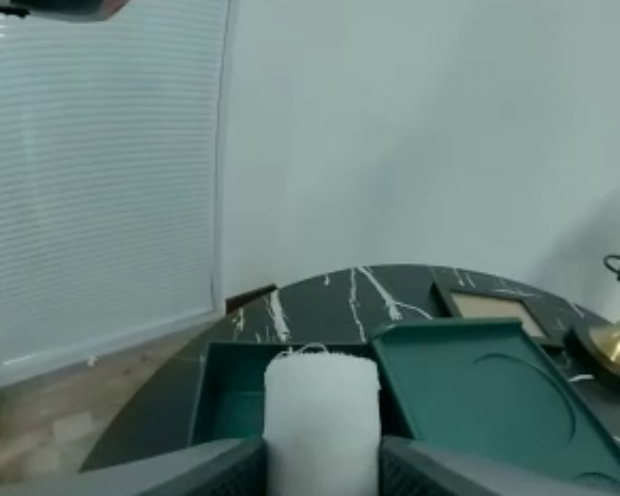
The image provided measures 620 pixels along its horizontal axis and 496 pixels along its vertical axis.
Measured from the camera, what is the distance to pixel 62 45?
593 millimetres

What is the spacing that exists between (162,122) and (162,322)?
68.3cm

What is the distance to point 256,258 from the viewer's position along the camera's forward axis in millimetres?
1300

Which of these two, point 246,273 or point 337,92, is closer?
point 337,92

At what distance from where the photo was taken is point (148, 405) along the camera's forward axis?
19.2 centimetres

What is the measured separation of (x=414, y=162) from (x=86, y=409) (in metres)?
1.145

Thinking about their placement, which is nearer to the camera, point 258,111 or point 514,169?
point 514,169

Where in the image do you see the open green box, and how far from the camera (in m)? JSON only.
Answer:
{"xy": [508, 390], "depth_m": 0.185}

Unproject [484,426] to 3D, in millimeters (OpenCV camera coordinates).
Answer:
(105, 107, 160)

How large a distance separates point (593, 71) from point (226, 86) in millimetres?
906

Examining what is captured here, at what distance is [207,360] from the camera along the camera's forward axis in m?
0.183

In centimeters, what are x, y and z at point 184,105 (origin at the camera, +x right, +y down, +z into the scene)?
(-35.5, -40.5, 84.6)

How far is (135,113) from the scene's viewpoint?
2.539 ft

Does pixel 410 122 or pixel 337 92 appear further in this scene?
pixel 337 92

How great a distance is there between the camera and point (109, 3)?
11.5cm

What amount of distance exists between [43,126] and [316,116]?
0.810 metres

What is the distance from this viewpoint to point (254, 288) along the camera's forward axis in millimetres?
1373

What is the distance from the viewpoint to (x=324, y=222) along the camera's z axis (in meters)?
1.157
